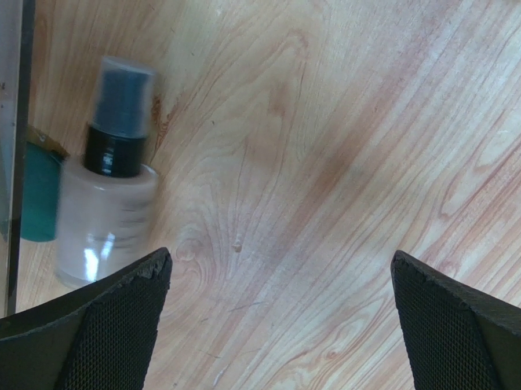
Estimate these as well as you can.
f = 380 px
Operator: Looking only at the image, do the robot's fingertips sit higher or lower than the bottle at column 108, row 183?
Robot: lower
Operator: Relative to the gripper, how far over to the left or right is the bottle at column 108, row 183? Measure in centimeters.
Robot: left: 7.4
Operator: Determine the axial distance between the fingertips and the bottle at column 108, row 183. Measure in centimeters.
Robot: 3.1
